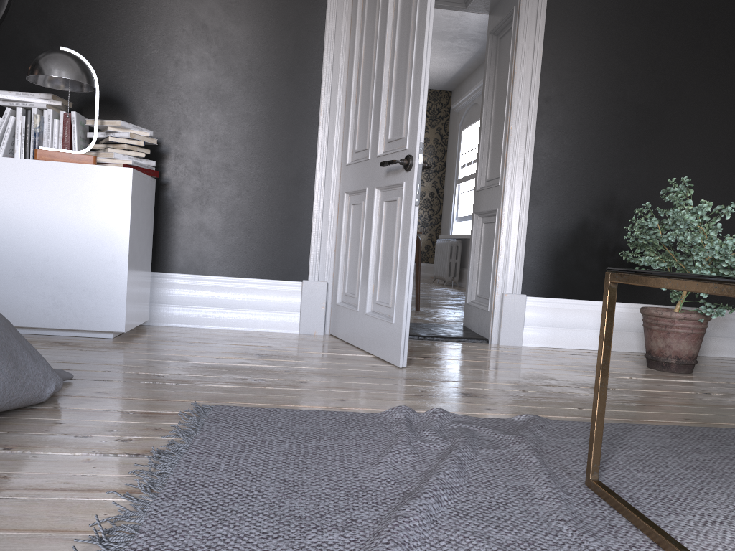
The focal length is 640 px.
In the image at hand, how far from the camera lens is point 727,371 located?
12.2 feet

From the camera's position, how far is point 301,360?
3097 mm

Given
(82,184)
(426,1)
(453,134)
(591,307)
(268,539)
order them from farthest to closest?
1. (453,134)
2. (591,307)
3. (82,184)
4. (426,1)
5. (268,539)

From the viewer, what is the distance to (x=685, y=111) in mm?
4233

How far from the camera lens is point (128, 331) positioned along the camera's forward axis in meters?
3.58

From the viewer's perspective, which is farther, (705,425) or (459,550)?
(705,425)

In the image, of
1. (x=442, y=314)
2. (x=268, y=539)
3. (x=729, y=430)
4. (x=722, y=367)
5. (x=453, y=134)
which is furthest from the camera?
(x=453, y=134)

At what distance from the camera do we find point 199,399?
2211 millimetres

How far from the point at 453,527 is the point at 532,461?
51 centimetres

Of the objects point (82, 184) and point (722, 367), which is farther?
point (722, 367)

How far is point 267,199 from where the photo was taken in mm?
3953

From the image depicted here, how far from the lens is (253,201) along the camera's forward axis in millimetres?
3940

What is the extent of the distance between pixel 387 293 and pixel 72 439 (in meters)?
1.86

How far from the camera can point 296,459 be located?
1661 mm

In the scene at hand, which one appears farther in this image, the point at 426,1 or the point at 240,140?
the point at 240,140

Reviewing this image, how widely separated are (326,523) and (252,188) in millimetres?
2929

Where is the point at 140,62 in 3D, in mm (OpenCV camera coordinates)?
(-1359, -1353, 3806)

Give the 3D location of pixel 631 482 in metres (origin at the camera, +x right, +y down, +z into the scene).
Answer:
(0.69, 0.51, 1.67)

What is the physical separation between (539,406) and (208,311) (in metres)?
2.21

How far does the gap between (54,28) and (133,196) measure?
1.32 meters

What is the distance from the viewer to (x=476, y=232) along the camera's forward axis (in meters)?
4.73

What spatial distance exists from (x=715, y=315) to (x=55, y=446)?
3.12m

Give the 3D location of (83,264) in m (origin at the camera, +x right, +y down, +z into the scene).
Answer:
(-1.44, -0.12, 3.22)
